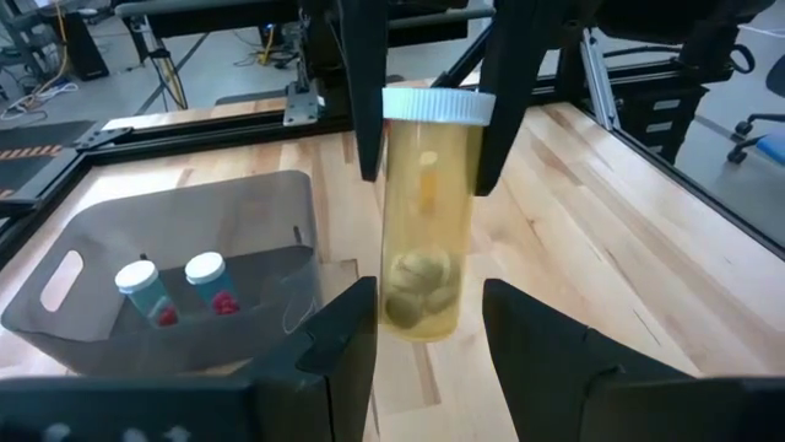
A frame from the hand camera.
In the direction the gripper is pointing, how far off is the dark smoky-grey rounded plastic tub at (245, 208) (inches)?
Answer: Approximately 9.9 in.
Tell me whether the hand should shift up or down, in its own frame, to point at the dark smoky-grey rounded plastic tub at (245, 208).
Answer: For pointing at the dark smoky-grey rounded plastic tub at (245, 208), the required vertical shift in the gripper's own frame is down.
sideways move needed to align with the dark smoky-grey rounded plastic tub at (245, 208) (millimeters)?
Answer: For the dark smoky-grey rounded plastic tub at (245, 208): 149 mm left.
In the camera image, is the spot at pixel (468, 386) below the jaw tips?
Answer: Yes.
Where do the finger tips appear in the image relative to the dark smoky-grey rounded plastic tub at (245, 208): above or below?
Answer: In the image, the finger tips are below the dark smoky-grey rounded plastic tub at (245, 208).
